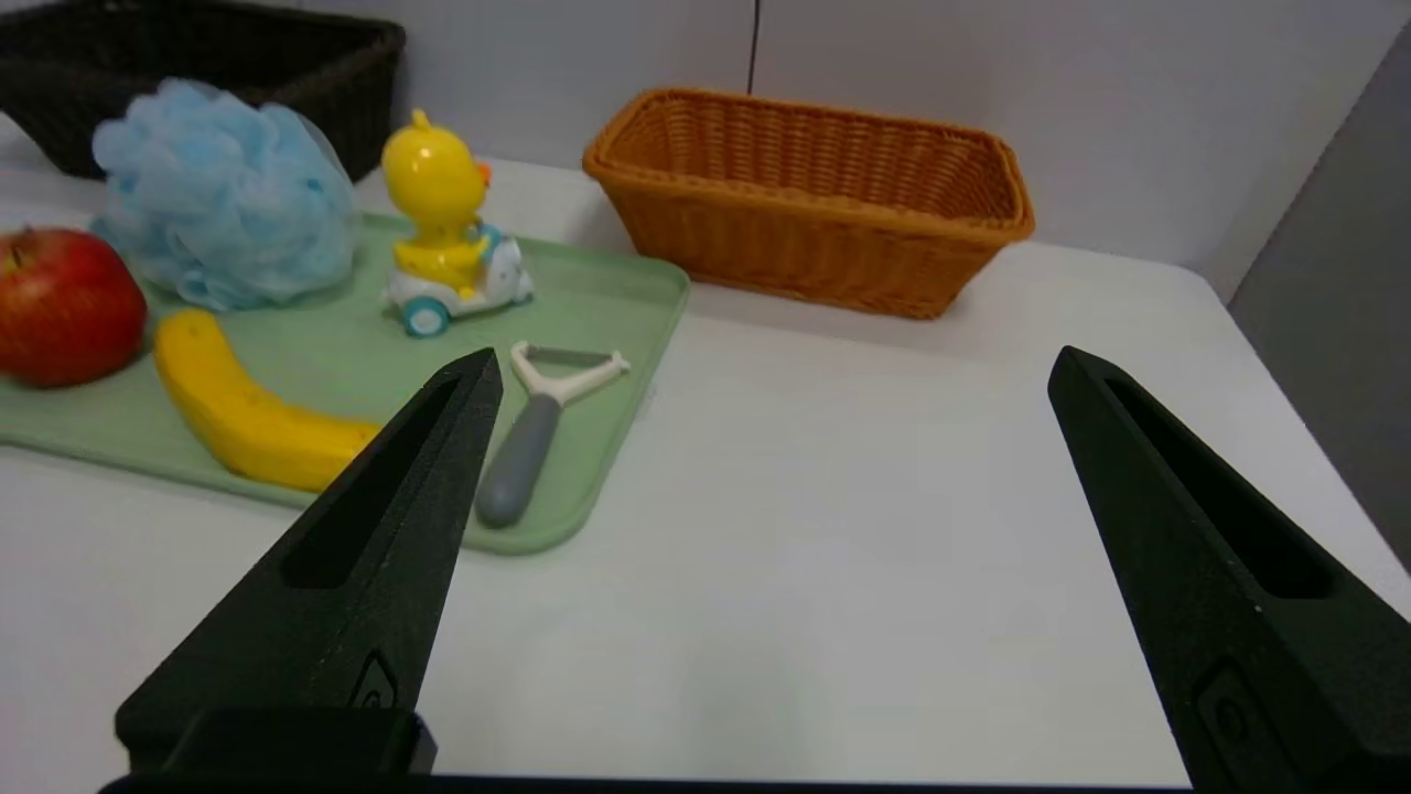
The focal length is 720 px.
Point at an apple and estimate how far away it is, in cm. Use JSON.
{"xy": [71, 296], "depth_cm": 36.2}
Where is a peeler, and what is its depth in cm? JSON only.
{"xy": [512, 475], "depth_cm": 33.6}
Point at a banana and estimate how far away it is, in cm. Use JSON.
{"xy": [287, 444], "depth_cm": 32.2}
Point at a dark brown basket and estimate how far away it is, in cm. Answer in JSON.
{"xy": [90, 51], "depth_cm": 61.1}
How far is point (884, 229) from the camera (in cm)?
42.9
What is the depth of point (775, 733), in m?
0.269
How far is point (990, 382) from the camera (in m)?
0.448
